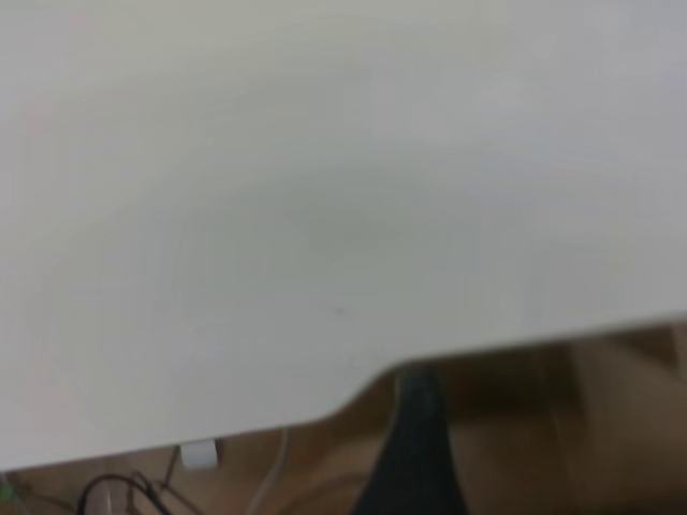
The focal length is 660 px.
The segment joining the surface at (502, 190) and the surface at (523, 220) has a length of 2.2 cm.
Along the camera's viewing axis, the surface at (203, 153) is 39.9 cm out.
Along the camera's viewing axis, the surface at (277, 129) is 40.1 cm out.
